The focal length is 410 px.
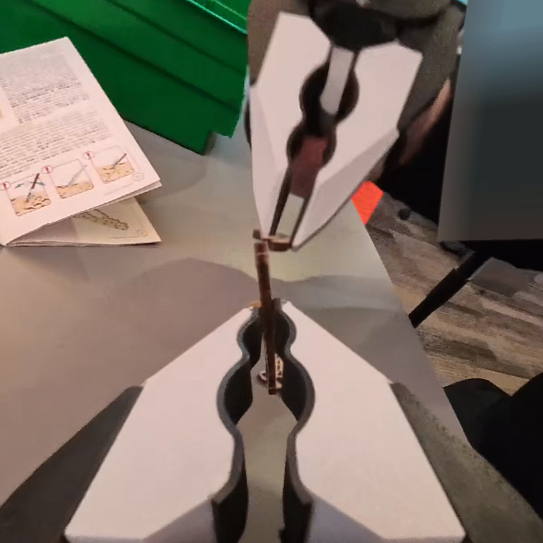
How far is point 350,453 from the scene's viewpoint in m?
0.072

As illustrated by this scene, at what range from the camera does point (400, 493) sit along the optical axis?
0.210 feet

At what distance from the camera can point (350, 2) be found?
0.199m

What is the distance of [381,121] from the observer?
6.97 inches

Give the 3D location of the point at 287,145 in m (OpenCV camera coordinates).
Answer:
(0.006, -0.046, 0.172)

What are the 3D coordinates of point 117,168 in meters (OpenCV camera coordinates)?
(-0.087, -0.054, 0.245)

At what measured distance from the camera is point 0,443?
14.1cm

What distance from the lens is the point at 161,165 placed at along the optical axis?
0.351 meters

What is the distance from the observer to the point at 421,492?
6.4cm

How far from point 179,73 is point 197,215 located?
0.115m

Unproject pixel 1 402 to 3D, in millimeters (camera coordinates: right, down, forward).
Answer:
(-107, 53, 153)

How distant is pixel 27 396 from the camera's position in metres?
0.159

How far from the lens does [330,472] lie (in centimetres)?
6.8
